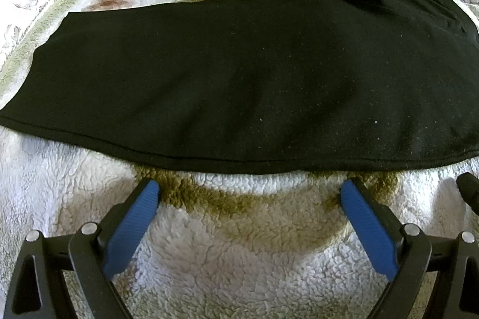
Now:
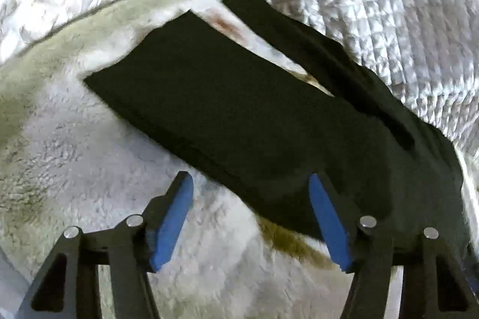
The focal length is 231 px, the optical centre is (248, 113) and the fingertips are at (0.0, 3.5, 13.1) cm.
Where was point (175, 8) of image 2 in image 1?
[59, 19]
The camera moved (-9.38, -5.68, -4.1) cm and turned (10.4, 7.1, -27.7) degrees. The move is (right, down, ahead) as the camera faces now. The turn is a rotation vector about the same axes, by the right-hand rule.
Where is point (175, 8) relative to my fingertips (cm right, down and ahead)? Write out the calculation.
In image 1: (59, 19)
Lens distortion: too large to triangulate
Depth ≈ 22.8 cm
Right of the camera ≈ -8.1 cm
Down from the camera ≈ -11.6 cm
From the fingertips = (right, down, depth) − fingertips = (-8.1, -11.6, 22.8) − (0.0, 3.5, 13.1) = (-8.1, -15.1, 9.7) cm
Is that point where the fingertips would close? no
